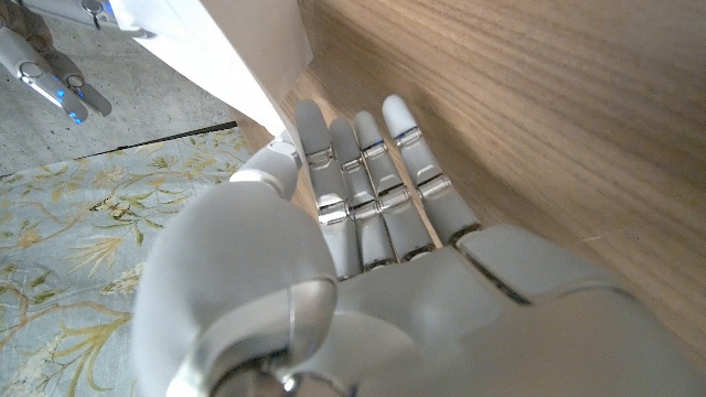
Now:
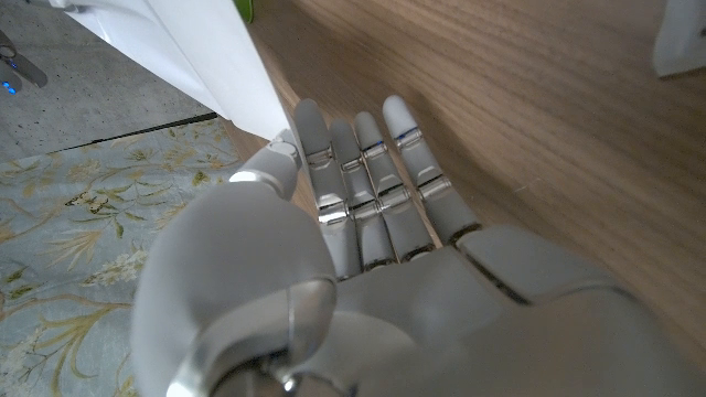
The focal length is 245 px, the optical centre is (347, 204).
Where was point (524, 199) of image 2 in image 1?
[598, 249]
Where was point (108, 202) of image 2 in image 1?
[130, 208]
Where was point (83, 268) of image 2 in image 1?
[103, 275]
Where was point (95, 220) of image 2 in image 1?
[117, 226]
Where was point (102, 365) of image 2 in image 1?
[117, 378]
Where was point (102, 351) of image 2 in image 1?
[118, 363]
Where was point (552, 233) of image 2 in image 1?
[634, 292]
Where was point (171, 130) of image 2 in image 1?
[192, 138]
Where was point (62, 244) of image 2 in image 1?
[85, 249]
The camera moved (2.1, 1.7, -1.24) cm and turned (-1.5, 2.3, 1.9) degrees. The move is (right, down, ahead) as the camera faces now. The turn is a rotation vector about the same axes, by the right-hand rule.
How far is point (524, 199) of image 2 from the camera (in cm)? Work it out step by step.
Same point in image 1: (598, 249)
Lens distortion: small
Corrected for the turn = (598, 249) rotated by (1.5, -2.3, -1.9) degrees = (579, 233)
Parallax in x = 579 - 524 = 55 px
Pixels from centre = 579 - 347 = 232 px
Depth = (focal length · move right - pixels from centre · move ahead) / parallax = (245 · 2.1 - 232 · (-1.24)) / 55 = (514.5 - (-287.68)) / 55 = 802.18 / 55 = 14.6 cm
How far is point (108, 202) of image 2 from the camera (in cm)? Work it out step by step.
Same point in image 1: (130, 208)
Lens distortion: small
Corrected for the turn = (130, 208) rotated by (1.5, -2.3, -1.9) degrees = (112, 209)
Parallax in y = 209 - 202 = 7 px, too small to triangulate
Depth ≈ 59.6 cm
